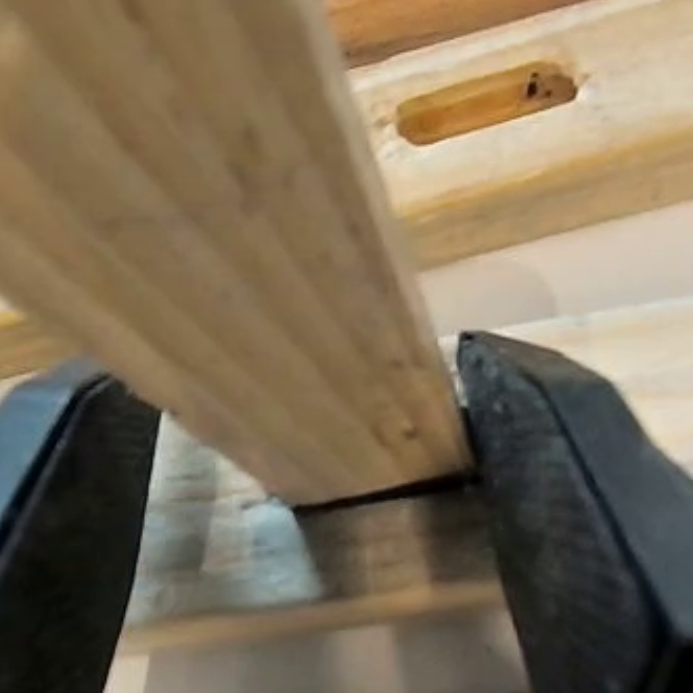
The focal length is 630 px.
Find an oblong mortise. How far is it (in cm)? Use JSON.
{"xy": [482, 101], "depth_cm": 12.7}
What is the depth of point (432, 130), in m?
0.13
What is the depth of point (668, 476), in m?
0.06
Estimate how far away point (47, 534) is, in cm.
6.2
